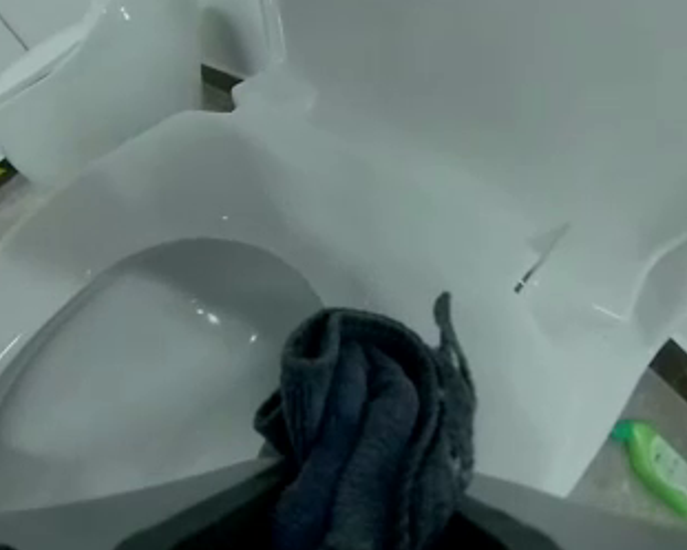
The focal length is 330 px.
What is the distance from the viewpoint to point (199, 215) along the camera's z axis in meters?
0.219

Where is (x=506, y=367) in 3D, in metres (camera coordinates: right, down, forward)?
(0.068, 0.038, 0.128)

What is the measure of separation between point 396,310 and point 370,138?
0.131 m

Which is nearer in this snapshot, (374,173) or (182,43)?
(374,173)

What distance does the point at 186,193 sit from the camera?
0.724 feet

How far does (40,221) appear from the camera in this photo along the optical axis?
0.206 metres

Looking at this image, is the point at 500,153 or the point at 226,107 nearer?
the point at 500,153

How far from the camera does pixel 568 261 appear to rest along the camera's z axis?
14.8 cm

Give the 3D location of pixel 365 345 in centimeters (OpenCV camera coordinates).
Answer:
(0.7, 2.2, 10.0)

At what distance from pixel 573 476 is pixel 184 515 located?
16.0cm

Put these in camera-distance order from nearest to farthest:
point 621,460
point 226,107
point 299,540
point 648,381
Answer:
1. point 299,540
2. point 621,460
3. point 648,381
4. point 226,107

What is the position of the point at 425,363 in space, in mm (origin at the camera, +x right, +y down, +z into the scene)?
(24, 26, 95)

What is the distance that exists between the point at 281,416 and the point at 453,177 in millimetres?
170

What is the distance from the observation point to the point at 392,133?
0.713 feet

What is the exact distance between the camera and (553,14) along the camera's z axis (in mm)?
120

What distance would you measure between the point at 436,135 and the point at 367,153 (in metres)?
0.045

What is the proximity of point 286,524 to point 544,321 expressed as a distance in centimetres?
13.4

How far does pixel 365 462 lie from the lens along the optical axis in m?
0.076

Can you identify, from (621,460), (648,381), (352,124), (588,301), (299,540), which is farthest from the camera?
(648,381)

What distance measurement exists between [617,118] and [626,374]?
134 mm

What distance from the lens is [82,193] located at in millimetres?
217

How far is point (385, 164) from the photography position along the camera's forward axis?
19.9 centimetres

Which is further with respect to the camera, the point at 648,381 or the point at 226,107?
the point at 226,107
